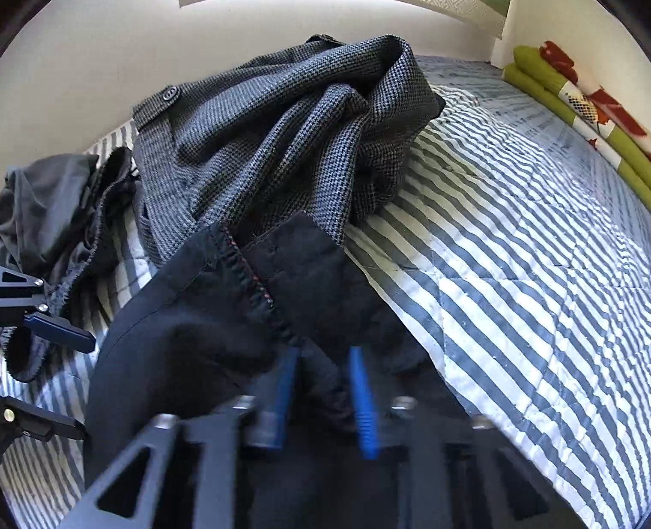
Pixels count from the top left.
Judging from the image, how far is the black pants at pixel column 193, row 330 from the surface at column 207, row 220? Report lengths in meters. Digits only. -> 0.064
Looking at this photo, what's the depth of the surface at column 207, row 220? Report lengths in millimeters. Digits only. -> 138
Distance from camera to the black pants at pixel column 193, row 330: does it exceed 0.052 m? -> Yep.
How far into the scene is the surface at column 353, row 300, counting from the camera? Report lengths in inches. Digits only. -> 5.0
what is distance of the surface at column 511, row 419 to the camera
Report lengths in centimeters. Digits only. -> 11.6
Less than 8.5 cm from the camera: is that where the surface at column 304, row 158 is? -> Nope.
